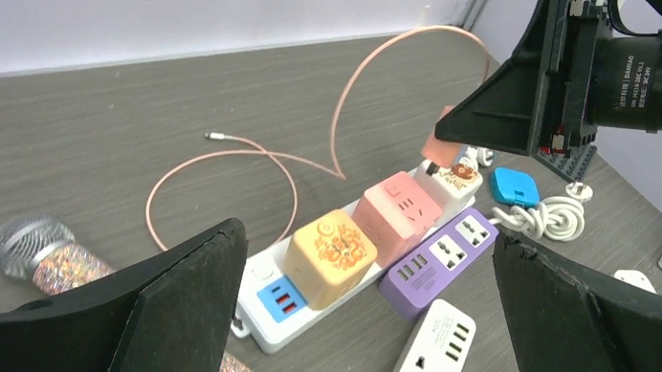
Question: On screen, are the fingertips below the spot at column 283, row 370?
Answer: No.

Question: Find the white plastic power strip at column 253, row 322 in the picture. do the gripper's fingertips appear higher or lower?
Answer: The gripper's fingertips are higher in the picture.

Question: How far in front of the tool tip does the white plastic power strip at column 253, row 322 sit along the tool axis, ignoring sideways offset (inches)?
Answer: The white plastic power strip at column 253, row 322: 2.0 inches.

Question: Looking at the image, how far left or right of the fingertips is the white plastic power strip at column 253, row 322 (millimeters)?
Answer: Estimate: 100 millimeters left.

